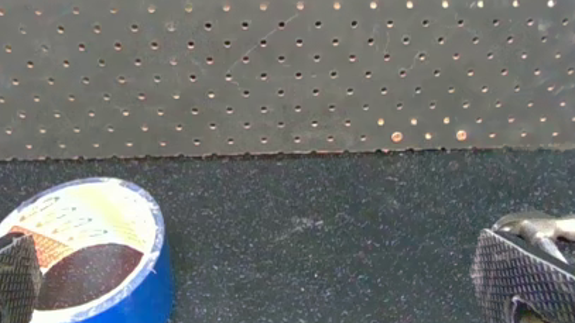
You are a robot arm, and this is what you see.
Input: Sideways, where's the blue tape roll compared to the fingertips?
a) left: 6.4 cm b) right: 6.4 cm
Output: a
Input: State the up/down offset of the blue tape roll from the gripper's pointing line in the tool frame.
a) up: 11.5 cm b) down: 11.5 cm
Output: b
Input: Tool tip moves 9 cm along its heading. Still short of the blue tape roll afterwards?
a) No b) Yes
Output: a
